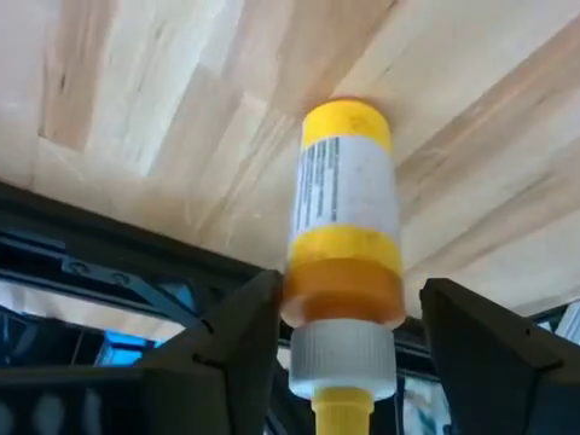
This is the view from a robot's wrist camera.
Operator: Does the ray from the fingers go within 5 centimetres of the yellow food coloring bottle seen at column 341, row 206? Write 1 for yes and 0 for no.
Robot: 1
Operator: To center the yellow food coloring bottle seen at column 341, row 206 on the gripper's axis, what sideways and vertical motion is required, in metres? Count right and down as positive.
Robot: -0.004, -0.022
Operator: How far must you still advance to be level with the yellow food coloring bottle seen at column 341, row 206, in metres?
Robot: 0.008
